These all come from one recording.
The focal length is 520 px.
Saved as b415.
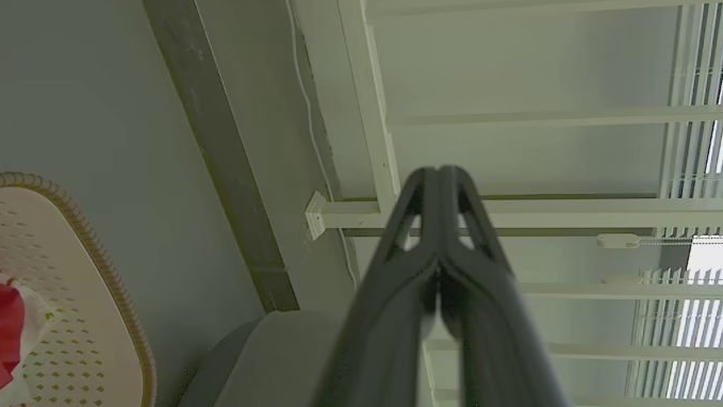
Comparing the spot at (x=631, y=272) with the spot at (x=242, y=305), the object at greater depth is the spot at (x=631, y=272).
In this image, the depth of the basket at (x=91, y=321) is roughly 49 centimetres.
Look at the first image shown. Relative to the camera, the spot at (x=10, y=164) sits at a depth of 51 centimetres.
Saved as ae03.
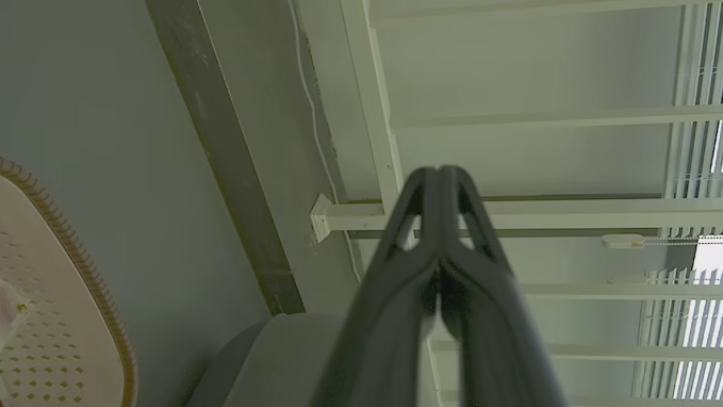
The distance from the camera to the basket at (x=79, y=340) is 47 centimetres.
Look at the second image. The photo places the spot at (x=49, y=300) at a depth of 45 centimetres.
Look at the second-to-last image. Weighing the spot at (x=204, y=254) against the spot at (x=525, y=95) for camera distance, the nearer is the spot at (x=204, y=254).
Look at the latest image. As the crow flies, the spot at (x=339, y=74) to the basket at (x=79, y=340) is 72 centimetres.
